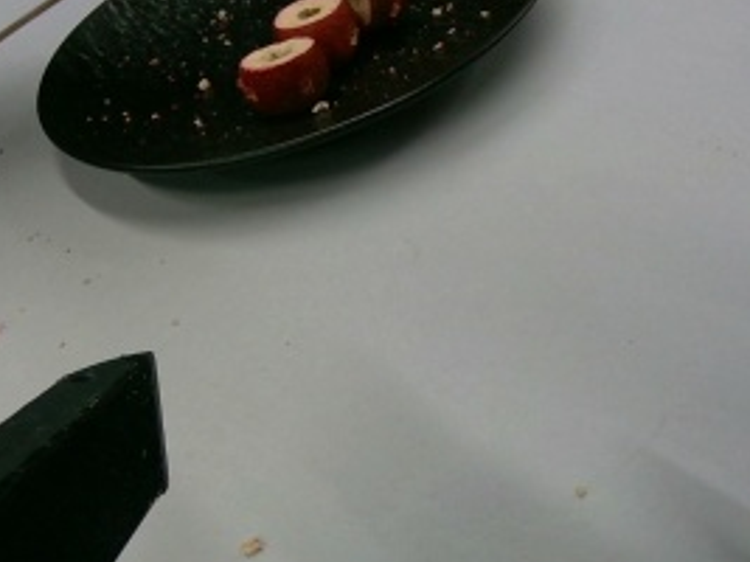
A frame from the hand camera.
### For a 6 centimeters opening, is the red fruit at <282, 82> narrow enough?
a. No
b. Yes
b.

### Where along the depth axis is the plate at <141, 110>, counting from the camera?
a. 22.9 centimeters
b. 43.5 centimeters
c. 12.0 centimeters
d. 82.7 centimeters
a.

